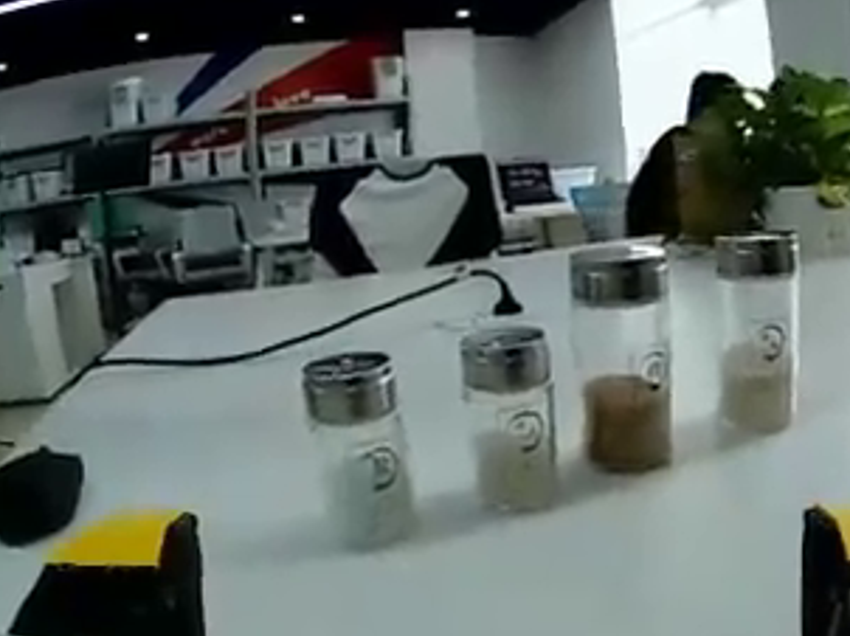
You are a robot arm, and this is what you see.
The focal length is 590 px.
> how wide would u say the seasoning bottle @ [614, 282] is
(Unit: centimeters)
4.9 cm
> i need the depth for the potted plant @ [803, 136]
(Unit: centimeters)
98.6 cm
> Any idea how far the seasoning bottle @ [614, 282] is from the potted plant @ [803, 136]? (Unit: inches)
34.3 in
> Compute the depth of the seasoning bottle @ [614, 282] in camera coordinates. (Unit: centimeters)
30.6 cm
